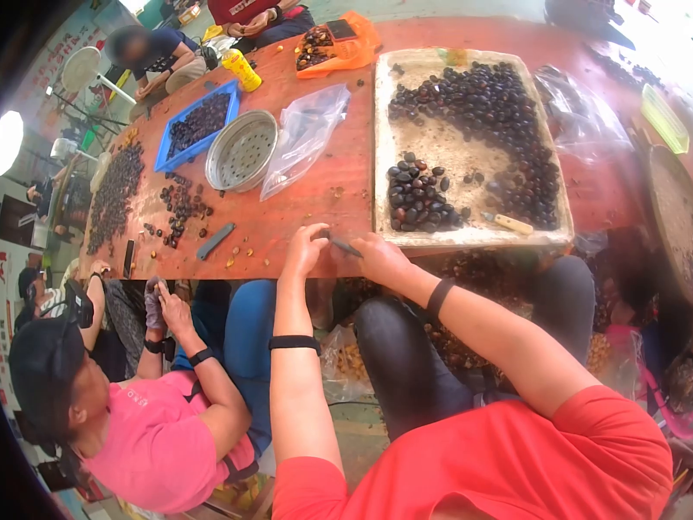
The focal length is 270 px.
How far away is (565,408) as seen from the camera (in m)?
0.164

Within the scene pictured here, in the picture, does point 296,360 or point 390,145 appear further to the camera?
point 390,145

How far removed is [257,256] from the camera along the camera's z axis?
61.3 cm

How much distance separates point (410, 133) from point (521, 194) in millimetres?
295

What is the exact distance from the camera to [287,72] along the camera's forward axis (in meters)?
0.732

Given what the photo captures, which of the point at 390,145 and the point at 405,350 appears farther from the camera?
the point at 390,145

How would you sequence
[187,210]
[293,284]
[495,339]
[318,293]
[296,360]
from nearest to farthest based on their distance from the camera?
1. [495,339]
2. [296,360]
3. [293,284]
4. [187,210]
5. [318,293]

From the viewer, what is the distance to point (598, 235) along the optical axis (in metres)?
0.651

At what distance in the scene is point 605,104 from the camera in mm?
368

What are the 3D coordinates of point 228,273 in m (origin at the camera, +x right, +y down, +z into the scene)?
(-0.303, 0.032, 0.633)

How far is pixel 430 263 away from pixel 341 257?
0.463 metres

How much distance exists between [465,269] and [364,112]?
60.4 centimetres

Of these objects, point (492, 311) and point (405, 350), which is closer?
point (492, 311)

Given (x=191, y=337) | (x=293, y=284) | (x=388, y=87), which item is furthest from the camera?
(x=388, y=87)

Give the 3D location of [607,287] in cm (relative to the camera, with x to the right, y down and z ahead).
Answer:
(103.1, 11.1, 67.2)

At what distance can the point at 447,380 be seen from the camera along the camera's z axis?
0.440 meters

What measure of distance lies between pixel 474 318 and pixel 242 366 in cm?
47.6

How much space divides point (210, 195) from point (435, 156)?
0.624m

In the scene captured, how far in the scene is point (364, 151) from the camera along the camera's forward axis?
583mm

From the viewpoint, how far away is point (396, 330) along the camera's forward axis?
40.5 cm

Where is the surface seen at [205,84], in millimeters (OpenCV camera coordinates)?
(-657, -762, 870)

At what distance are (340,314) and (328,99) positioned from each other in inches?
28.06

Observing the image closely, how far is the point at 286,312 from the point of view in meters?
0.442
